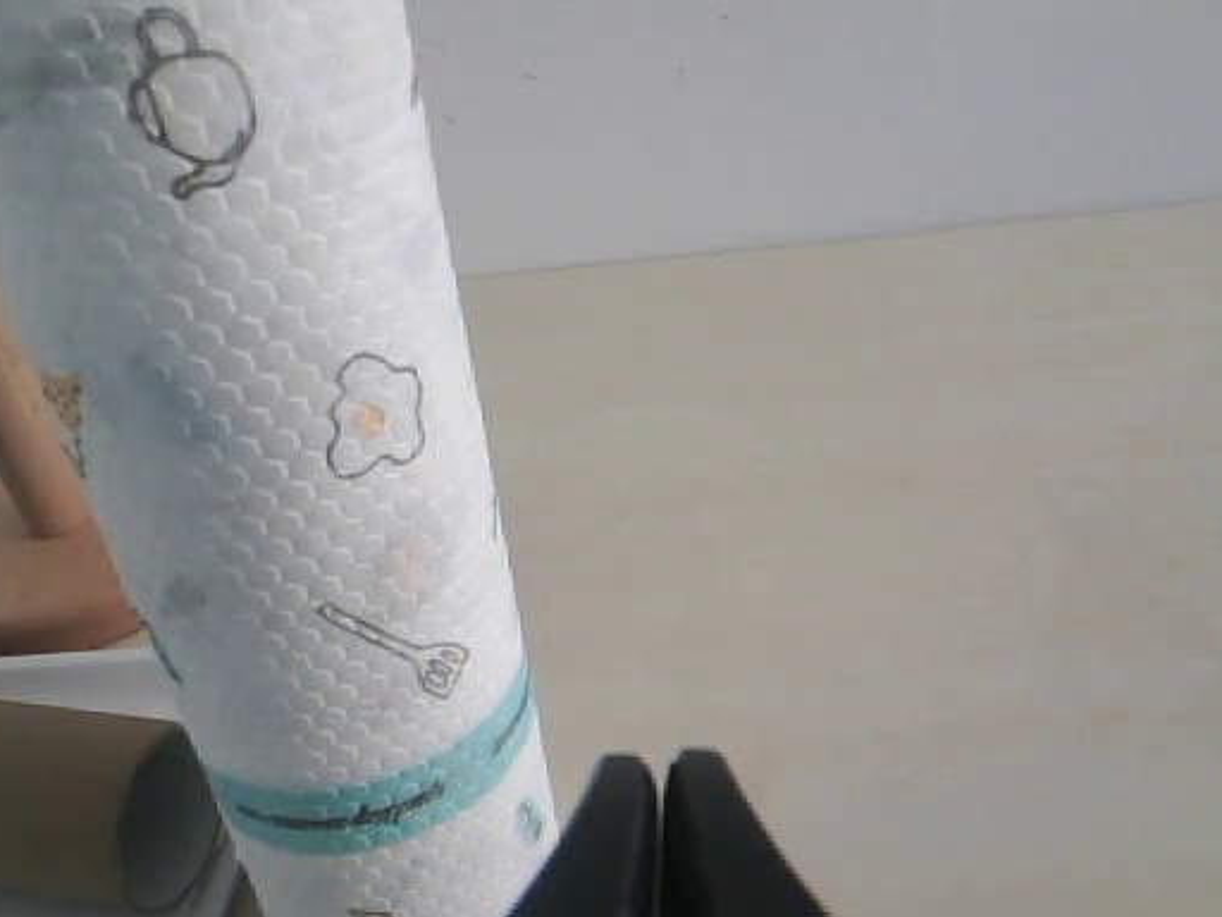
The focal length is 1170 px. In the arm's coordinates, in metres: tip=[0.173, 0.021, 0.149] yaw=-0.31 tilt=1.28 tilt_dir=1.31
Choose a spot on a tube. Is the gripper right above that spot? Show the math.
Tube: pixel (27, 815)
Spot straight below the gripper: below the picture
Gap right in the picture ≈ -0.187 m
Gap up in the picture ≈ 0.127 m
Picture right, in the arm's axes = (cos(yaw), sin(yaw)) = (cos(-0.31), sin(-0.31)) = (0.952, -0.305)
Picture up, in the arm's axes = (-sin(yaw), cos(yaw)) = (0.305, 0.952)
Move = gap right * picture right + gap up * picture up = -0.187 * (0.952, -0.305) + 0.127 * (0.305, 0.952) = (-0.139, 0.178) m
Target = tip + move = (0.173, 0.021) + (-0.139, 0.178) = (0.034, 0.199) m
Distance to move = sqrt((-0.139)^2 + 0.178^2) = 0.226 m
Lined up (within 0.02 m)? 0.226 >= 0.02, so no
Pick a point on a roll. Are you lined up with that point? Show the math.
Roll: pixel (292, 457)
Spot straight below the gripper: below the picture
Gap right in the picture ≈ -0.069 m
Gap up in the picture ≈ 0.100 m
Picture right, in the arm's axes = (cos(yaw), sin(yaw)) = (cos(-0.31), sin(-0.31)) = (0.952, -0.305)
Picture up, in the arm's axes = (-sin(yaw), cos(yaw)) = (0.305, 0.952)
Move = gap right * picture right + gap up * picture up = -0.069 * (0.952, -0.305) + 0.100 * (0.305, 0.952) = (-0.035, 0.116) m
Target = tip + move = (0.173, 0.021) + (-0.035, 0.116) = (0.138, 0.137) m
Distance to move = sqrt((-0.035)^2 + 0.116^2) = 0.121 m
Lined up (within 0.02 m)? 0.121 >= 0.02, so no
